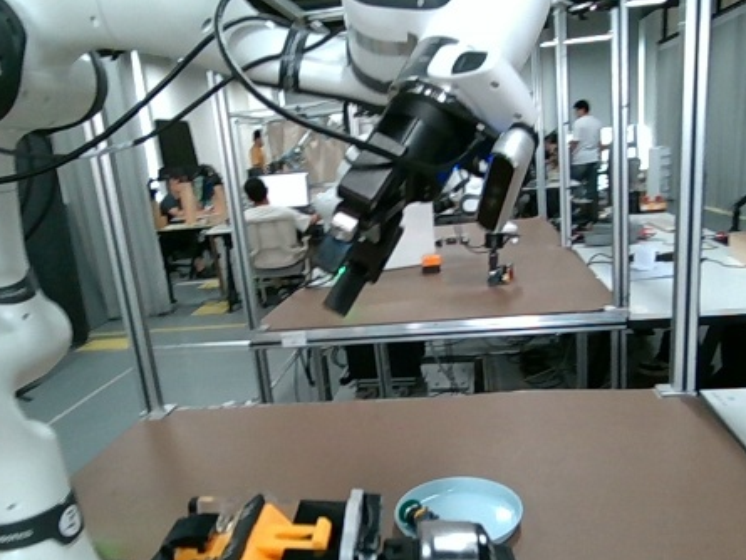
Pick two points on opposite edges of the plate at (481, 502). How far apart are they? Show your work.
True span ≈ 18.1 cm
Edge pixels: (398, 503), (522, 512)
Apparent span = √((522 - 398)² + (512 - 503)²) = 124 px
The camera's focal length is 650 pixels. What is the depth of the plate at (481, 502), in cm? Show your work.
Depth = focal length × true span / apparent span = 650 × 18.1 / 124 = 94.9 cm
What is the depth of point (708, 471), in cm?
101.5
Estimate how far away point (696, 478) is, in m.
1.00
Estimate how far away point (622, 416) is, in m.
1.24
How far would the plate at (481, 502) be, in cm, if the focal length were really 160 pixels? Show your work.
Depth = focal length × true span / apparent span = 160 × 18.1 / 124 = 23.4 cm
